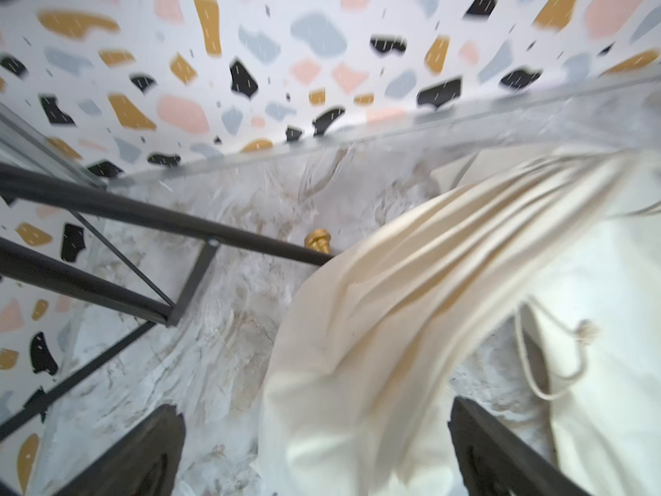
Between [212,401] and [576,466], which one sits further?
[212,401]

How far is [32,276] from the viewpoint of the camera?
0.16m

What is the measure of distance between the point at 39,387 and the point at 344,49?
0.53m

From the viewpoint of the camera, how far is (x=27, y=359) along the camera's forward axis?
1.050 feet

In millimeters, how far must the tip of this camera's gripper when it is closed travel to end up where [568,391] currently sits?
177

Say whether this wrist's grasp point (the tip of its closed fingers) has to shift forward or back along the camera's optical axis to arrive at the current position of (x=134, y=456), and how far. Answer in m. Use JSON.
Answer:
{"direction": "back", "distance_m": 0.028}

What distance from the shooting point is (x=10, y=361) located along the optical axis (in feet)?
1.00

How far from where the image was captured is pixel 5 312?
30.9cm

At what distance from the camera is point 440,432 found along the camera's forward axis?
184 mm

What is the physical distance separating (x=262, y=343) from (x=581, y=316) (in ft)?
0.83

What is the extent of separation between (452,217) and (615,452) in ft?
0.55

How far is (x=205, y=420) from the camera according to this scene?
0.844ft

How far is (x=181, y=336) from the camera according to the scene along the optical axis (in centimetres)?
29.3

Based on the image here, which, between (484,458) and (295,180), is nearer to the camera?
(484,458)

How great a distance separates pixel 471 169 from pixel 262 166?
9.96 inches

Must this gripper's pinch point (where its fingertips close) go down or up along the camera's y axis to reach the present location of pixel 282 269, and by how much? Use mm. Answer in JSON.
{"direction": "up", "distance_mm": 31}

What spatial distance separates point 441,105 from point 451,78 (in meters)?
0.03

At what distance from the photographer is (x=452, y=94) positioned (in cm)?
36.2

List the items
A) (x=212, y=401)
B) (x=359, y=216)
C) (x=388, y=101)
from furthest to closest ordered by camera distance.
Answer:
(x=388, y=101)
(x=359, y=216)
(x=212, y=401)

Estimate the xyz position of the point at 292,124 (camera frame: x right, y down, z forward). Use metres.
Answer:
(-0.051, -0.149, 0.363)

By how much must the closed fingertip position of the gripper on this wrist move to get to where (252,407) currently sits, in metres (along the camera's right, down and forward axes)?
(-0.070, 0.089, 0.163)

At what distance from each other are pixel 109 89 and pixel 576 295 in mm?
455

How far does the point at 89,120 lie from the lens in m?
0.32

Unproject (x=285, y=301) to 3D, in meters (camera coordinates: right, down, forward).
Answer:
(-0.049, 0.055, 0.293)

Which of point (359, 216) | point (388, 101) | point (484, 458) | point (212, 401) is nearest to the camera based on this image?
point (484, 458)

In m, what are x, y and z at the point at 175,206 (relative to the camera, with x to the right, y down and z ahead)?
(-0.214, -0.053, 0.373)

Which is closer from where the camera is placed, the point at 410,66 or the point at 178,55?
the point at 178,55
